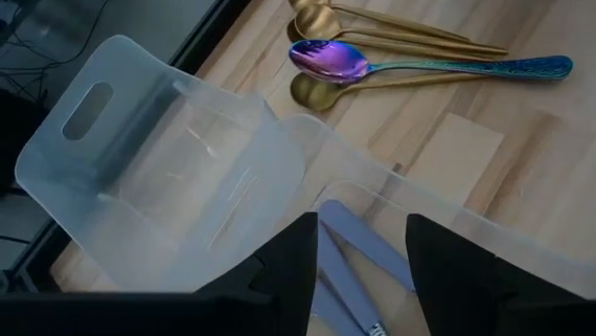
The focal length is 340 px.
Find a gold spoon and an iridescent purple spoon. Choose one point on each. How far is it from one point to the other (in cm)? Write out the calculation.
Gold spoon: at (315, 93), depth ≈ 27.5 cm
Iridescent purple spoon: at (330, 61), depth ≈ 27.1 cm
Difference in the image plane ≈ 2.8 cm
Depth difference = 27.5 - 27.1 = 0.4 cm
Straight-line distance = √(difference in the image plane² + depth difference²) = √(2.8² + 0.4²) = 2.8 cm
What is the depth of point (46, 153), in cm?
27.8
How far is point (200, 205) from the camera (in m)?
0.290
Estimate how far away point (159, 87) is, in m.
0.320
